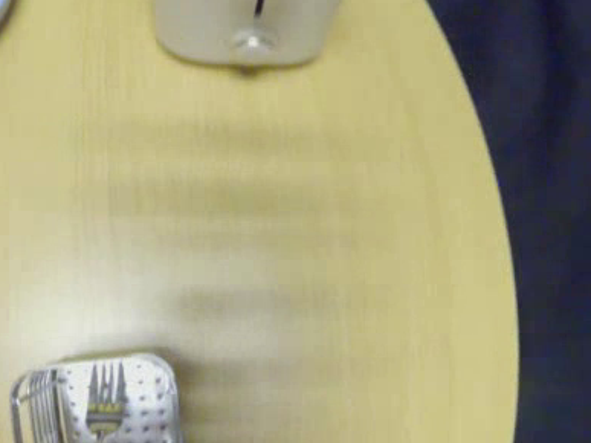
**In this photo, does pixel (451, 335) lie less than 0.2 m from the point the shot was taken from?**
No.

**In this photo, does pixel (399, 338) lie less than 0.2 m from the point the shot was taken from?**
No.

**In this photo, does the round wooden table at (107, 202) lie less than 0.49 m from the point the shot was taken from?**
Yes.

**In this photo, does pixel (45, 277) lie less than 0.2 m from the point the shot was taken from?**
No.

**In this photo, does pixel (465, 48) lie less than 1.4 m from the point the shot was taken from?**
Yes.

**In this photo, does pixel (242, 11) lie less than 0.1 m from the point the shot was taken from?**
No.

